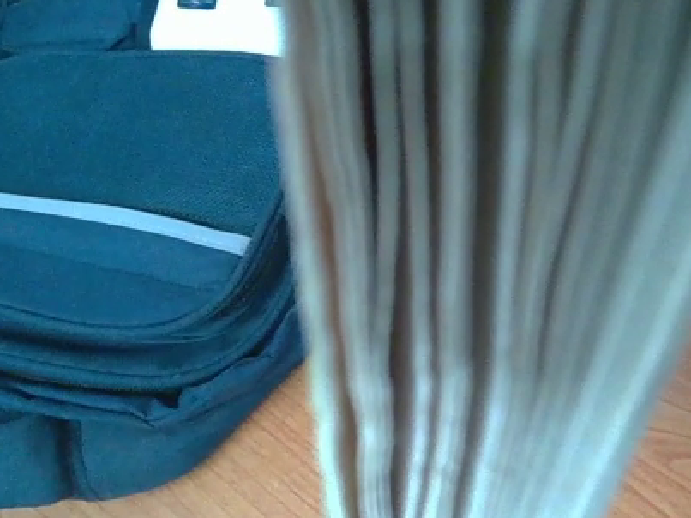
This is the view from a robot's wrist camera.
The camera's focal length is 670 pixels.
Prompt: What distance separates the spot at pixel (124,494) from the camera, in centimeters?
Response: About 31.5 centimeters.

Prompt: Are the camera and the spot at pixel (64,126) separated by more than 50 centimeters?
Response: No.

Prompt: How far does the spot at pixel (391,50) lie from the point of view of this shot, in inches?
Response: It's about 2.6 inches away.

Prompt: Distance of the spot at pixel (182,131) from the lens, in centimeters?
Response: About 34.7 centimeters from the camera.

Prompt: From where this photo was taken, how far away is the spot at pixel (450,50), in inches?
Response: The depth is 2.5 inches.

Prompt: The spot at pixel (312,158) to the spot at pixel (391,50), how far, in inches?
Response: Roughly 0.5 inches in a straight line.

